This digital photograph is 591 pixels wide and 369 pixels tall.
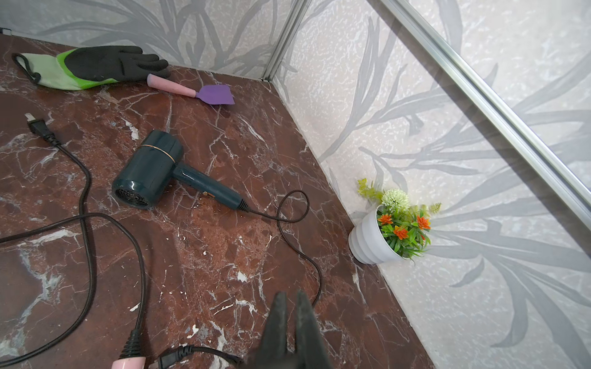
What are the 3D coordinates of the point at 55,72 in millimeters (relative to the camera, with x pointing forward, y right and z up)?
(380, -429, 195)

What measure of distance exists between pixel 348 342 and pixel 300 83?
0.703 meters

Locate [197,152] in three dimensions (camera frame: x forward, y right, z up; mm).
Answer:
(463, -203, 70)

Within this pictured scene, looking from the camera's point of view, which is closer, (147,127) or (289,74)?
(147,127)

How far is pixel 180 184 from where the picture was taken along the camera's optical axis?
1.335 ft

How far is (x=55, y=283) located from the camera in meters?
0.261

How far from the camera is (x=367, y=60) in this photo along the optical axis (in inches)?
21.62

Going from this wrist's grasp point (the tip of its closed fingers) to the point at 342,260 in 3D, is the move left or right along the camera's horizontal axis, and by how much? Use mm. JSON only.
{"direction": "right", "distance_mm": 134}

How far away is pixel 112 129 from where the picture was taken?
39.1cm

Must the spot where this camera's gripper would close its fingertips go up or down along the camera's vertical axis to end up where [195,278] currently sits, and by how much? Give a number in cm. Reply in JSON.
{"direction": "down", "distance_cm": 9.1}

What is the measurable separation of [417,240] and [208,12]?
0.752 metres

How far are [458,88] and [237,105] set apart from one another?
0.535 metres

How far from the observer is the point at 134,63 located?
18.23 inches

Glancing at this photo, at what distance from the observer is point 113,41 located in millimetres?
525

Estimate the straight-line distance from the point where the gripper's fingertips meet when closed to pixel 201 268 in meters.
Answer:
0.309

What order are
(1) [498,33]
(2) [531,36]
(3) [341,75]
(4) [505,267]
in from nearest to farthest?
(2) [531,36], (1) [498,33], (4) [505,267], (3) [341,75]

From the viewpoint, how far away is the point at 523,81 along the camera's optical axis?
36.3 centimetres

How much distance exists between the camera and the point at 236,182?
1.565 feet

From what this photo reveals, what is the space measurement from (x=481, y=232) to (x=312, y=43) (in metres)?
0.651

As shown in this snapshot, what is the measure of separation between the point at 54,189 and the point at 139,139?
0.147m

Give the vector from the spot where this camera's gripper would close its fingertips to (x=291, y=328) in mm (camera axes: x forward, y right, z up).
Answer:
(284, 5, -192)

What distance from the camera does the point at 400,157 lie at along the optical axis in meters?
0.530

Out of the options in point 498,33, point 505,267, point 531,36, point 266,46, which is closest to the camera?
point 531,36

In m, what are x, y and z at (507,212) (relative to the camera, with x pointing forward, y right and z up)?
(0.401, 0.425, -0.047)

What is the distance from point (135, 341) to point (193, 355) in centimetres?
8.0

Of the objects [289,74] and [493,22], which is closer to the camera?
[493,22]

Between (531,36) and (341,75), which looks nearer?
(531,36)
